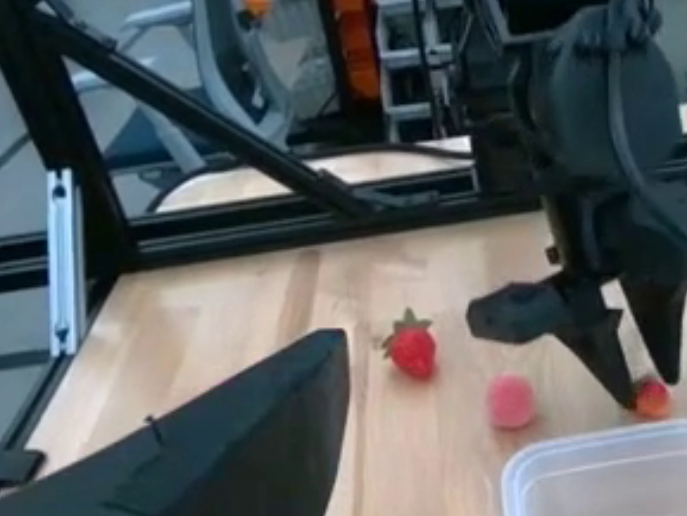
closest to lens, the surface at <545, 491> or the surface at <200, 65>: the surface at <545, 491>
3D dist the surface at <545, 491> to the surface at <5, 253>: 0.582 meters
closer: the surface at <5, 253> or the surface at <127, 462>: the surface at <127, 462>
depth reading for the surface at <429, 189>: 0.718 meters
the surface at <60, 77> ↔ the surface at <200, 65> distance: 1.476 meters
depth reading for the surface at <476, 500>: 0.429 meters
